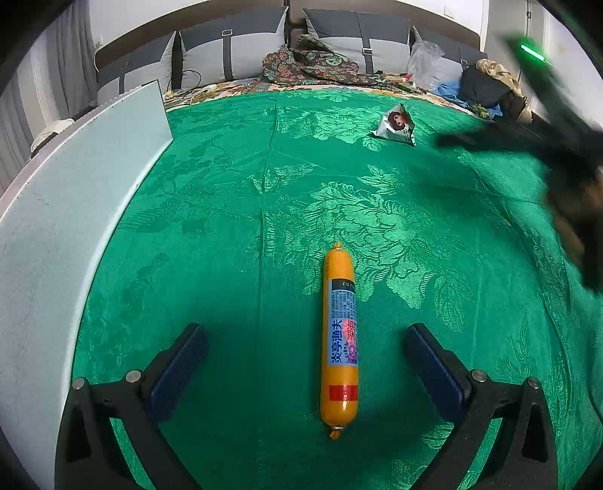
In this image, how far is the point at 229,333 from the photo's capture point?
0.112 meters

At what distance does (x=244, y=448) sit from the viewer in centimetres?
7.8

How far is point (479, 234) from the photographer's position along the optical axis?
0.152 m

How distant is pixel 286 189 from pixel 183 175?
0.376 ft

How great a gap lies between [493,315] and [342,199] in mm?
140

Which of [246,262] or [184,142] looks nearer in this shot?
[246,262]

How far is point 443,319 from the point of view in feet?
0.373

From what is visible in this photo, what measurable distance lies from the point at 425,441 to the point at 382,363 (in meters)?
0.050

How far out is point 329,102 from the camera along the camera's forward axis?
1.072 feet

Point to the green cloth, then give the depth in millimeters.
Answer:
[226, 196], 177 millimeters

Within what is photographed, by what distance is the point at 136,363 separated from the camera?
0.098 metres

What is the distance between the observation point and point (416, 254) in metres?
0.141

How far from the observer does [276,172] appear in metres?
0.195

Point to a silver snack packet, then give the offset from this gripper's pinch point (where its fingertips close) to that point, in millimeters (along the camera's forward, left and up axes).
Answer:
(395, 125), offset (95, -108, 192)

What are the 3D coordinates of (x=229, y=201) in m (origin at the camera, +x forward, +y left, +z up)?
(0.173, 0.058, 0.045)

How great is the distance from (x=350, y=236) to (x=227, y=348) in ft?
0.331

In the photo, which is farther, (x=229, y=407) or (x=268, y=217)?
(x=268, y=217)

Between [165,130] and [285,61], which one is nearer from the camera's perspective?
[165,130]

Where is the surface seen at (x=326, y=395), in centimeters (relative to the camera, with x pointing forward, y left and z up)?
(8.4, -0.9, -5.6)

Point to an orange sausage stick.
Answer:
(338,339)

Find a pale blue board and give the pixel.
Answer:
(68,211)
